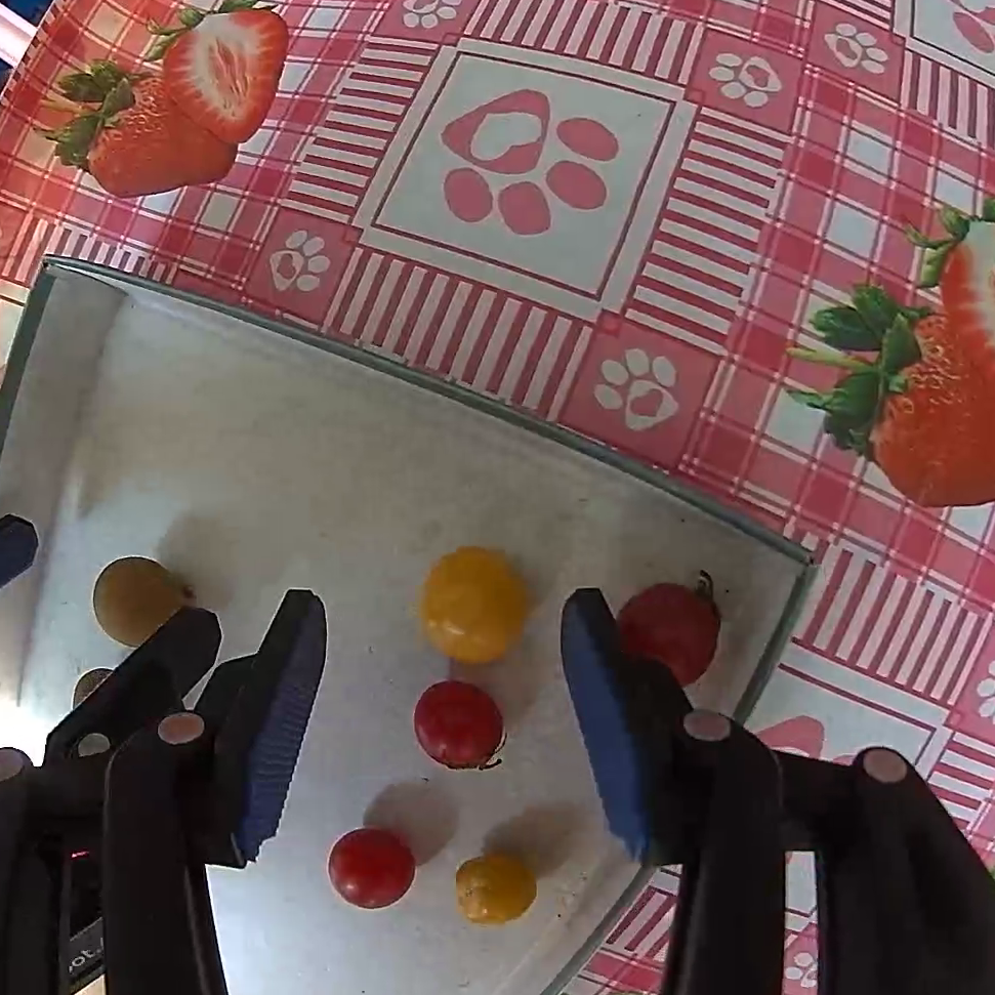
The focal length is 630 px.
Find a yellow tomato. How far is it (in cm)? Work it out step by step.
Position in the image: (474, 606)
Edges: (454, 660), (494, 548)
Span in pixels = √((494 − 454)² + (660 − 548)²) = 119 px
Physical span ≈ 2.6 cm
Depth = focal length × physical span ÷ span in pixels = 630 × 2.6 ÷ 119 = 13.8 cm
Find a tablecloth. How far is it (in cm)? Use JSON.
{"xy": [662, 57], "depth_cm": 14.0}
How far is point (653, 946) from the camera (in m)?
0.125
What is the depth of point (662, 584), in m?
0.127
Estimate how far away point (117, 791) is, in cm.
6.0
